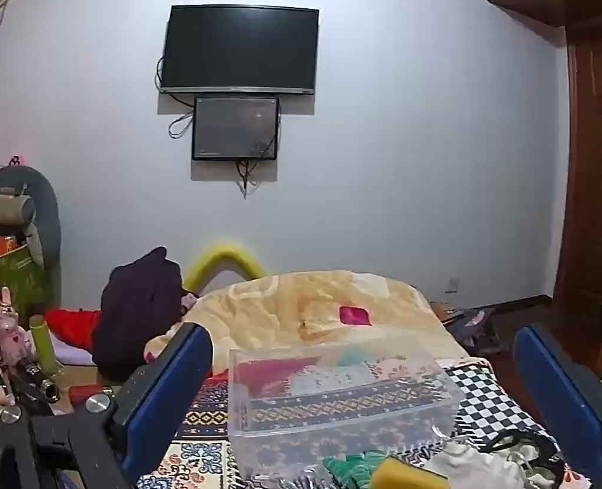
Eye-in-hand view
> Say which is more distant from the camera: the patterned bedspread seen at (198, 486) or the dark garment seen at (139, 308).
Probably the dark garment.
